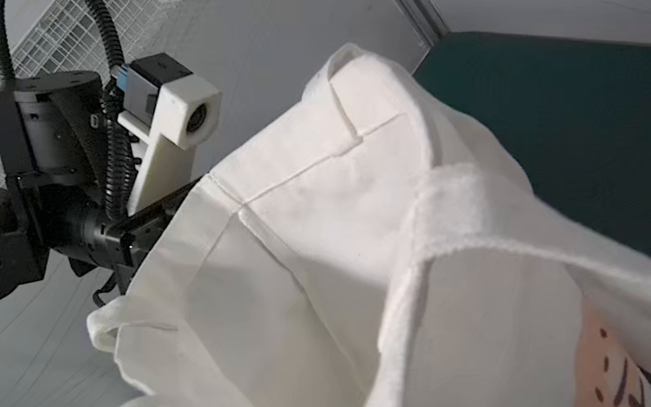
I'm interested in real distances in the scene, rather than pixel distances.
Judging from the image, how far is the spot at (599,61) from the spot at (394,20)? They're about 0.317 m apart.
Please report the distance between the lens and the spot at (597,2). Approximately 0.593 m.
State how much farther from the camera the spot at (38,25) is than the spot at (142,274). About 0.431 m.
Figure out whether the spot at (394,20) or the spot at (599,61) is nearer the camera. The nearer one is the spot at (599,61).
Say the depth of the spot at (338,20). Close to 0.818 m.
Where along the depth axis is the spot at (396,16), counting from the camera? The camera is 0.851 m from the spot at (396,16).
